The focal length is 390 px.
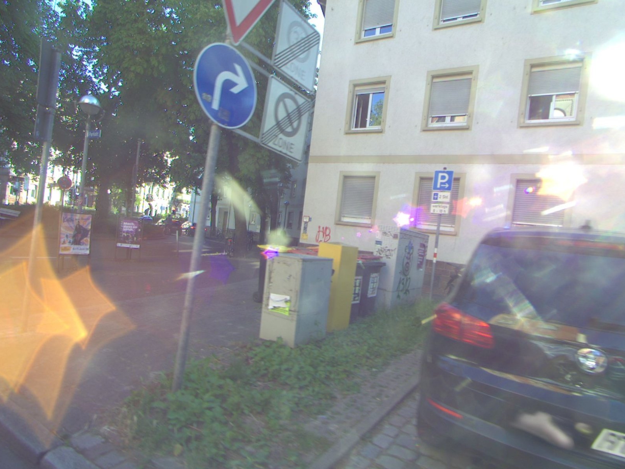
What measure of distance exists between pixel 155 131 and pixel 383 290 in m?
10.2

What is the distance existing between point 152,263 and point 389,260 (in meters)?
7.57

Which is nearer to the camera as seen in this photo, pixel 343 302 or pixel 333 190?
pixel 343 302

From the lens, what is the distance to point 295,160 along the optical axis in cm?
368

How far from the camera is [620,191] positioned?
9.18 m

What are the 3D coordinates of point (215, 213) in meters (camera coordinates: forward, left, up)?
(46.48, 11.60, 2.44)

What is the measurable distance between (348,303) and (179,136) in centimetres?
893

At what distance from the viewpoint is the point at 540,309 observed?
1.98 meters

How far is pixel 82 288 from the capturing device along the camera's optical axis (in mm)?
6927

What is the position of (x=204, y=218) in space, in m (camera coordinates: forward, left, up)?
(53.57, 14.82, 2.10)

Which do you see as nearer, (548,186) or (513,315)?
(513,315)

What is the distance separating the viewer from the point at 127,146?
78.4 ft

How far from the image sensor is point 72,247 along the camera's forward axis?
27.7 feet

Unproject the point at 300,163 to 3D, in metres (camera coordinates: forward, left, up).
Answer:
(3.78, 0.12, 0.67)

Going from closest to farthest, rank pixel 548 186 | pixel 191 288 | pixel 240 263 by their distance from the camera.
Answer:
1. pixel 191 288
2. pixel 548 186
3. pixel 240 263

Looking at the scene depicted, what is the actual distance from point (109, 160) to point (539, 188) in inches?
820

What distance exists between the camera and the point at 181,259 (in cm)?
1387

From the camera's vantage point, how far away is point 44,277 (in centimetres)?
755

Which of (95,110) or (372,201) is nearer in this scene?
(95,110)

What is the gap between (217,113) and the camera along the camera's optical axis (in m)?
2.86

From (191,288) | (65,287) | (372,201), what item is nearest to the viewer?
(65,287)

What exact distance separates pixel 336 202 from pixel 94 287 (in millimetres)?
8218

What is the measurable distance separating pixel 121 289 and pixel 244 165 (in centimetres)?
716
